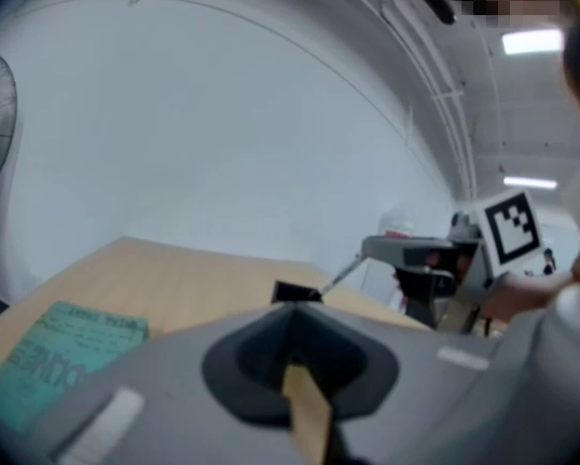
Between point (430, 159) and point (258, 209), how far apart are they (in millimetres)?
2620

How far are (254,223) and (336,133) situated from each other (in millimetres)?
782

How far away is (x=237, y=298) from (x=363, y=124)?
137.6 centimetres

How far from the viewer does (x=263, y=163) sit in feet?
2.487

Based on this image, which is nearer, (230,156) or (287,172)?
(230,156)

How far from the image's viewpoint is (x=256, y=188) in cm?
76.8

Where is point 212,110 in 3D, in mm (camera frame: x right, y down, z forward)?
(-356, -551, 590)

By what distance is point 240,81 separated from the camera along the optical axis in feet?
1.984

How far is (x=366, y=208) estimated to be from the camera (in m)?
1.188

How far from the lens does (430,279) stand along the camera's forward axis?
0.508 ft

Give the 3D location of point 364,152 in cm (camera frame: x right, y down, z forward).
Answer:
(56.8, -60.2, 108.0)

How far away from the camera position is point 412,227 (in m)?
1.115

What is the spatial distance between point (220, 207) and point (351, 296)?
26.73 inches

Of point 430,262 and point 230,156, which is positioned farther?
point 230,156

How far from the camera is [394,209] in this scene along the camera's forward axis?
4.075ft

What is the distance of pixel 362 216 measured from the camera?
1.181 metres

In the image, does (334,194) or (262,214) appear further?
(334,194)
